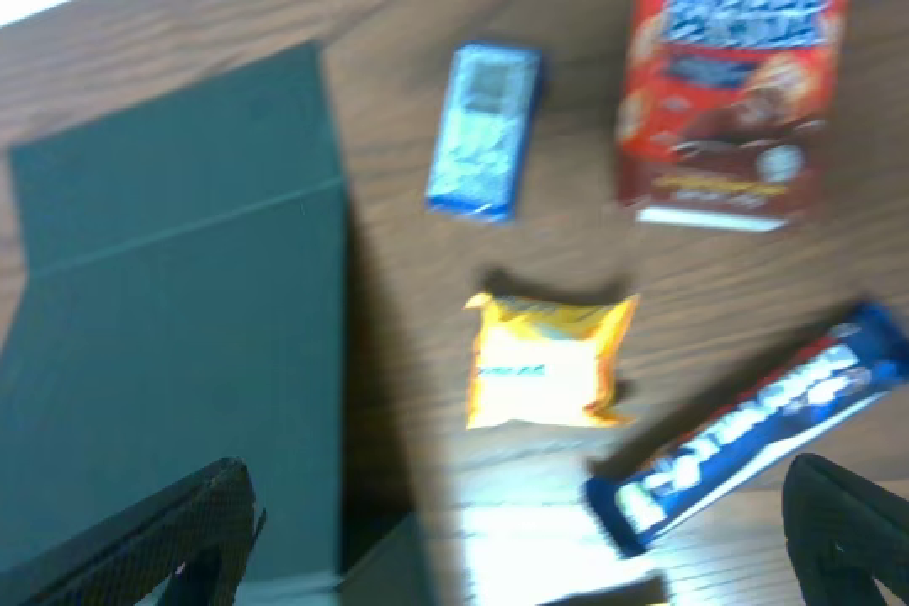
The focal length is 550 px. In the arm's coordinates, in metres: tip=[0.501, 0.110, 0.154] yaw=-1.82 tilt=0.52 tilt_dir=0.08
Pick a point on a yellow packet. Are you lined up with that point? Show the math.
Yellow packet: at (546, 344)
Where the gripper would land: (569, 403)
Gap right in the image: about -0.009 m
Gap up in the image: about 0.024 m
Image right, in the arm's axes = (cos(yaw), sin(yaw)) = (cos(-1.82), sin(-1.82)) = (-0.247, -0.969)
Image up, in the arm's axes = (-sin(yaw), cos(yaw)) = (0.969, -0.247)
Move = gap right * image right + gap up * image up = -0.009 * (-0.247, -0.969) + 0.024 * (0.969, -0.247) = (0.025, 0.003) m
Goal = tip + move = (0.501, 0.110) + (0.025, 0.003) = (0.526, 0.113) m
Length of the move = sqrt(0.025^2 + 0.003^2) = 0.025 m
Lined up (within 0.02 m)? 0.025 >= 0.02, so no
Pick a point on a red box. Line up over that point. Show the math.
Red box: at (729, 58)
Where the gripper would land: (569, 403)
Gap right in the image: about 0.062 m
Gap up in the image: about 0.134 m
Image right, in the arm's axes = (cos(yaw), sin(yaw)) = (cos(-1.82), sin(-1.82)) = (-0.247, -0.969)
Image up, in the arm's axes = (-sin(yaw), cos(yaw)) = (0.969, -0.247)
Move = gap right * image right + gap up * image up = 0.062 * (-0.247, -0.969) + 0.134 * (0.969, -0.247) = (0.115, -0.093) m
Goal = tip + move = (0.501, 0.110) + (0.115, -0.093) = (0.616, 0.017) m
Length of the move = sqrt(0.115^2 + (-0.093)^2) = 0.148 m
Lined up before moving (within 0.02 m)? 0.148 >= 0.02, so no
